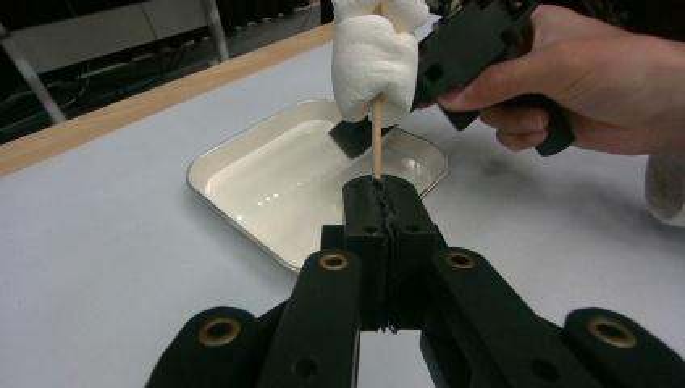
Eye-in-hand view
Query: In this picture, how far from the camera is the spot at (327, 170)? Give it in cm. Tell me briefly.
Result: About 27.7 cm from the camera.
Query: Along the viewing direction, how far away is the spot at (178, 59)? Give it in cm. Tell me briefly.
Result: Estimated at 188.8 cm.
Query: Seen from the camera, which is farther off, the spot at (462, 16) or the spot at (88, 55)? Answer in a sentence.
Result: The spot at (88, 55) is the more distant one.
Query: depth check: the spot at (517, 257) vs the spot at (433, 280), which is farther
Answer in a sentence.
Result: The spot at (517, 257) is further.
Query: How far back from the lens is the spot at (556, 215)? Give it in cm. Answer in a sentence.
Result: That's 24.2 cm.
Query: Give me the direct distance from the spot at (178, 59) to the spot at (517, 257). Give it in cm. Tell me briefly.
Result: Close to 209.3 cm.
